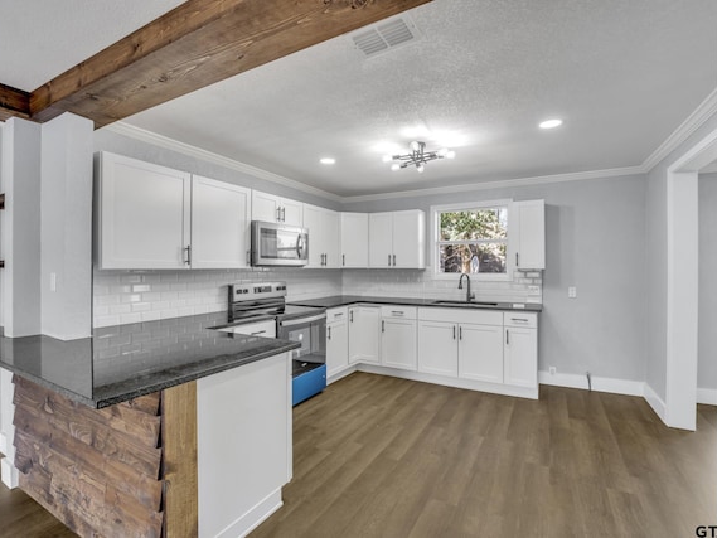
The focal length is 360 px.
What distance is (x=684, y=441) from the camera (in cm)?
287

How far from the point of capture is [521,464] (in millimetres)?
2531

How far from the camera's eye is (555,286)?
4244mm

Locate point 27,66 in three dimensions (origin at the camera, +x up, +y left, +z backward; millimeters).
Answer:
(1104, 1802, -1929)

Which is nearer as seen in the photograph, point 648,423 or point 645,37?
point 645,37

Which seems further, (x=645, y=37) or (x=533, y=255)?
(x=533, y=255)

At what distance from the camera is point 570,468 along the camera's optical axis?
8.15 feet

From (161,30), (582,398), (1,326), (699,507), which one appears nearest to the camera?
(161,30)

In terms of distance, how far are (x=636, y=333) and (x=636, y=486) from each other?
2.17 metres

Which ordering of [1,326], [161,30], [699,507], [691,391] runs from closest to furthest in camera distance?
[161,30] → [699,507] → [1,326] → [691,391]

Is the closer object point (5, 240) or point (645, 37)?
point (645, 37)

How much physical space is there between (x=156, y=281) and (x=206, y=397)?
186 cm

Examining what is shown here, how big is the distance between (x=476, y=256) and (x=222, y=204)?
319 cm

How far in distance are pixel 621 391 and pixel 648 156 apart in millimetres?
2471

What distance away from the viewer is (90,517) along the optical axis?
1716 millimetres

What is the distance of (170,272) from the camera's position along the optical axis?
316 cm

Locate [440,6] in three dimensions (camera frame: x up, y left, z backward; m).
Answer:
(1.11, -0.35, -1.51)

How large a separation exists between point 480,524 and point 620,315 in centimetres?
315

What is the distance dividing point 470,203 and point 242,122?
3.07 m

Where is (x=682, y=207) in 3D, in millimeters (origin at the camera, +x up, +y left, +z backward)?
(533, -2784, -3088)

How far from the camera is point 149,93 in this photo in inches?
74.8

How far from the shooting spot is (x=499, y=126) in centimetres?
277

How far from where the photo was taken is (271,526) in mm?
1903
